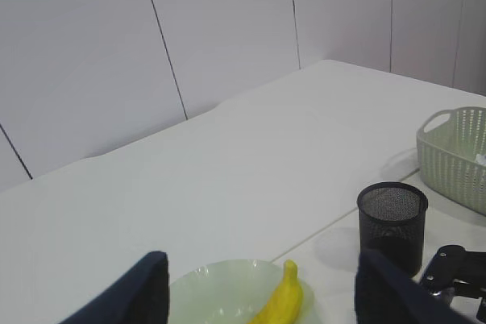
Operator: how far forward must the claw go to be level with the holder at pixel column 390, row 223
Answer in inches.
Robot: 12.6 inches
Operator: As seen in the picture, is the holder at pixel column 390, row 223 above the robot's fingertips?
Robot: Yes
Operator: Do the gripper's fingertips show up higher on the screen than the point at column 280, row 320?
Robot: Yes
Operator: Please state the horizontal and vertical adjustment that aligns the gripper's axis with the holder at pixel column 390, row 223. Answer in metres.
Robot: Right 0.157 metres, then down 0.152 metres
